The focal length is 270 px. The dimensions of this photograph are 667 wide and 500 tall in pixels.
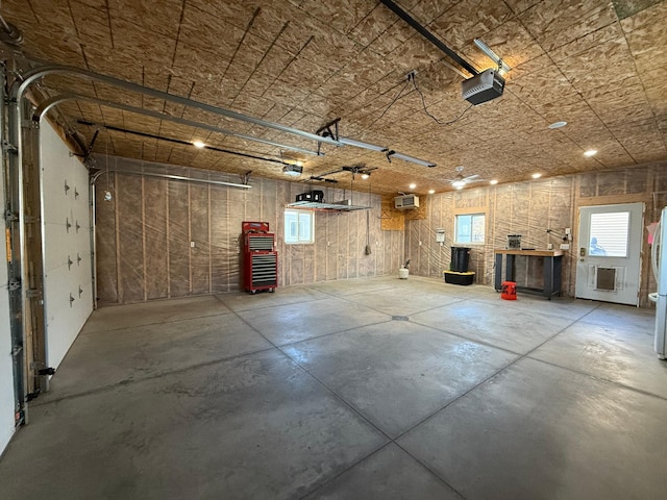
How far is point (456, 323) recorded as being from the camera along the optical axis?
4137 mm

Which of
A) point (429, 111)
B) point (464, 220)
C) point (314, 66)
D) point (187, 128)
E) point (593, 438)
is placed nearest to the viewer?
point (593, 438)

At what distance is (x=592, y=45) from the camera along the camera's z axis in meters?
2.06

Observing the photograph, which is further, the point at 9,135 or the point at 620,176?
the point at 620,176

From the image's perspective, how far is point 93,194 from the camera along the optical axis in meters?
4.77

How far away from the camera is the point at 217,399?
7.15ft

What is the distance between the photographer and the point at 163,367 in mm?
2703

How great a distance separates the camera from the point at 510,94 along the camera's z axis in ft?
9.11

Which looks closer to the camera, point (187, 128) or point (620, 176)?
point (187, 128)

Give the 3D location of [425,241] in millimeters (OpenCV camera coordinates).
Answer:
(3123, -300, 9195)

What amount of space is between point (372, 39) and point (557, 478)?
3009 mm

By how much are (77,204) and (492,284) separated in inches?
354

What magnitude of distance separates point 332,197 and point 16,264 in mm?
6937

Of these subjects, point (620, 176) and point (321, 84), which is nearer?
point (321, 84)

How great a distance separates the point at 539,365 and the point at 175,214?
6.40m

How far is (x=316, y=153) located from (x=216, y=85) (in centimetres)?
181

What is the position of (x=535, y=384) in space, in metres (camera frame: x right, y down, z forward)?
(1.78, 1.19, 2.39)

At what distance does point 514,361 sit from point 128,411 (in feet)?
11.5

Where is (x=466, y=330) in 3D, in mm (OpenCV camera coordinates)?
(1864, 1133, 3811)

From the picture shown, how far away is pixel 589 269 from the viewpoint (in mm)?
5848

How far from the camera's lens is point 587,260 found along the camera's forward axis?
5.89m

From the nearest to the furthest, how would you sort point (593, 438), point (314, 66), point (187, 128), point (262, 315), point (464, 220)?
point (593, 438), point (314, 66), point (187, 128), point (262, 315), point (464, 220)

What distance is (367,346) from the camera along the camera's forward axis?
10.7 feet
